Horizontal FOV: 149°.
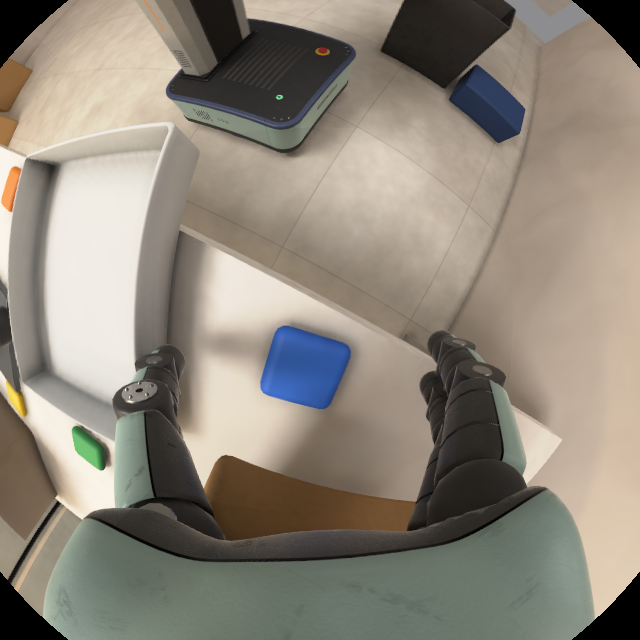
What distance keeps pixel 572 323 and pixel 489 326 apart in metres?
0.353

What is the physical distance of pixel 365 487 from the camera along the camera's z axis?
0.241 m

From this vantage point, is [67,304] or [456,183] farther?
[456,183]

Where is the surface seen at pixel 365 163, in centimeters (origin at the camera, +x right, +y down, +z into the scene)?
(17.9, -61.5, 81.8)

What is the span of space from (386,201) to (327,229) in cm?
26.5

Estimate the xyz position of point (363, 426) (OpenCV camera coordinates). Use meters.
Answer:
(0.041, 0.101, 0.215)

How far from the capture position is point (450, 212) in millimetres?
886

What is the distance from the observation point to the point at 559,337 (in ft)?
1.538

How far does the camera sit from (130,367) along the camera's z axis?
7.07 inches

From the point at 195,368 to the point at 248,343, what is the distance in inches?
2.18

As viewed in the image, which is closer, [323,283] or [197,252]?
[197,252]

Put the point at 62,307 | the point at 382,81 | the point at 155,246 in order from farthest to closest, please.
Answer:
the point at 382,81 → the point at 62,307 → the point at 155,246

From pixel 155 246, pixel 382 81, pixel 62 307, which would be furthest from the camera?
pixel 382 81

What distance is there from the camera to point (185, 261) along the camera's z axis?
0.166m

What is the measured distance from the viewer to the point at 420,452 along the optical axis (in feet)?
0.763

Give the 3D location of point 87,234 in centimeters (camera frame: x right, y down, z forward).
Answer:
(-21.6, -8.0, 14.5)

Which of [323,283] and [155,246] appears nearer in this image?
[155,246]

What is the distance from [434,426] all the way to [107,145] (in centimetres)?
30.6

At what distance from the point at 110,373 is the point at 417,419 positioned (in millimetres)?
314

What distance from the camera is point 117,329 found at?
0.170 metres

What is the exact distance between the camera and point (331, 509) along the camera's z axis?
0.108 metres

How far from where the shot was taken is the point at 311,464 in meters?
0.223

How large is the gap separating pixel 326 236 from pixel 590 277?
0.936 metres
